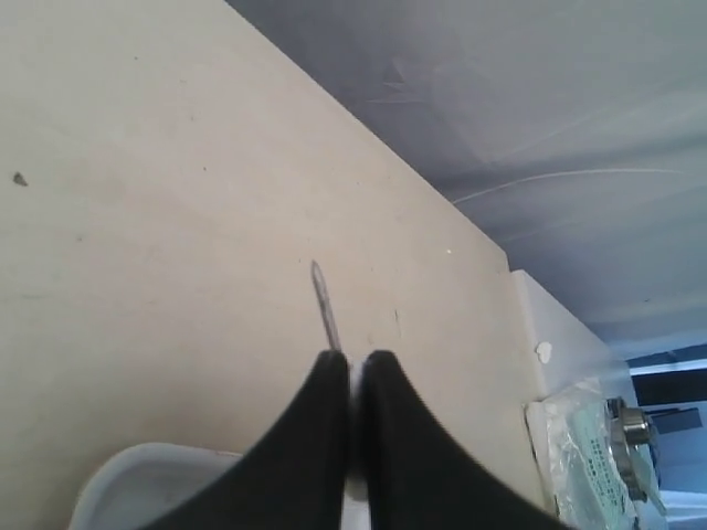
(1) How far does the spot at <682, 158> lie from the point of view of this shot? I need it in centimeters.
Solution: Close to 84.0 cm.
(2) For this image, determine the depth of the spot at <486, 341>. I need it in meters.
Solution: Around 0.682 m.
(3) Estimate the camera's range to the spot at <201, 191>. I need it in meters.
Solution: Depth: 0.303 m.
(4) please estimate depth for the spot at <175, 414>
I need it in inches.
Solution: About 9.6 in.
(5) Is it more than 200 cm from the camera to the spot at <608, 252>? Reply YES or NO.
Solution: NO.
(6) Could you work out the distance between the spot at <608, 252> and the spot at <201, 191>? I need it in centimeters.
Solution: 104.8 cm
